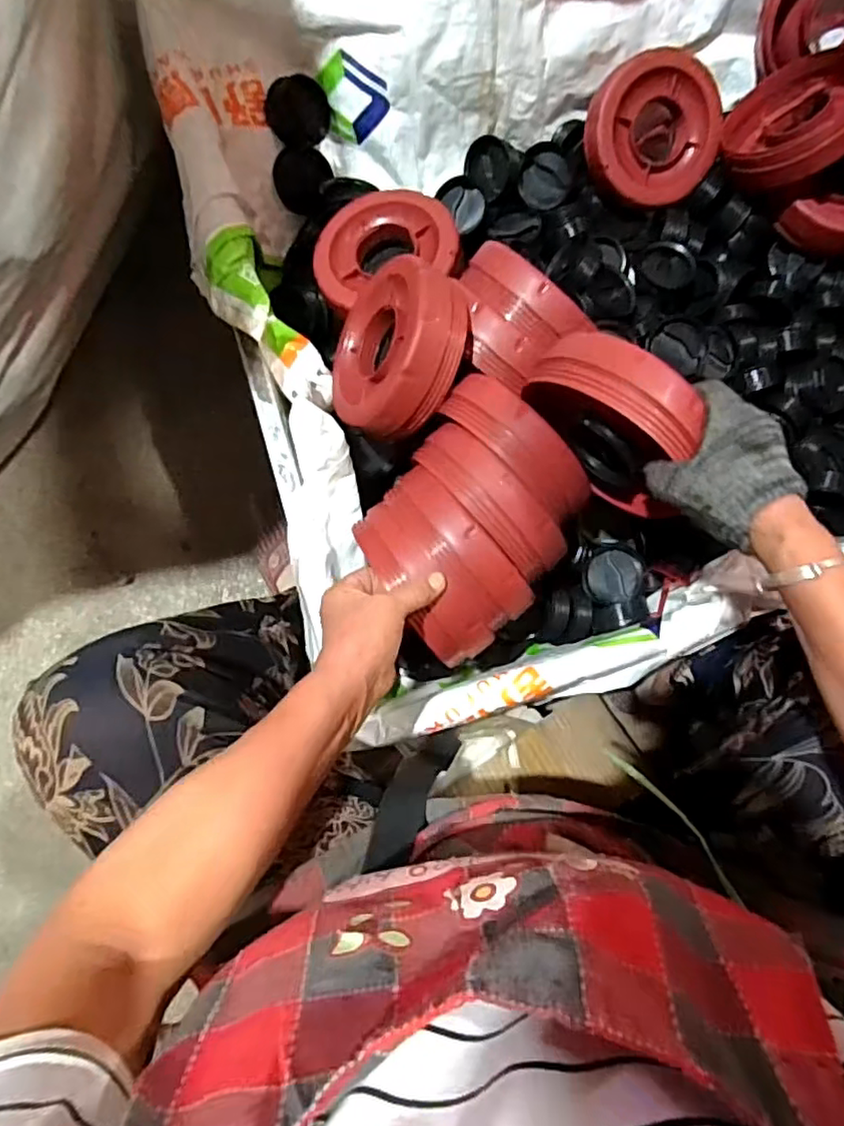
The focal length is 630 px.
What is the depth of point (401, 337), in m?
0.560
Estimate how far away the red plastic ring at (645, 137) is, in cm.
76.8
